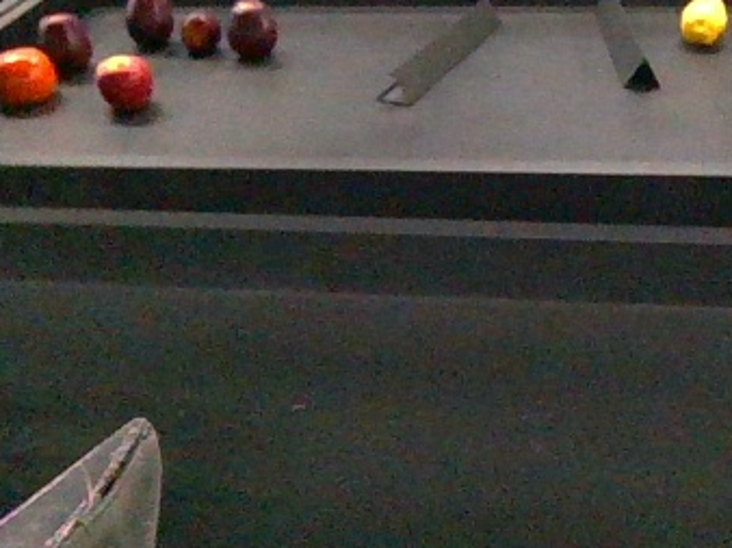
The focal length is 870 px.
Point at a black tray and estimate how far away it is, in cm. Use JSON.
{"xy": [507, 481], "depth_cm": 62.0}
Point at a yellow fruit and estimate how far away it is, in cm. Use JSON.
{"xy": [704, 16], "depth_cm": 129.8}
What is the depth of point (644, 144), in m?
1.041
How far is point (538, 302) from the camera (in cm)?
79.6
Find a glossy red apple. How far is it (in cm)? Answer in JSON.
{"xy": [126, 74], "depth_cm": 112.2}
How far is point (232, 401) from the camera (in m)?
0.693
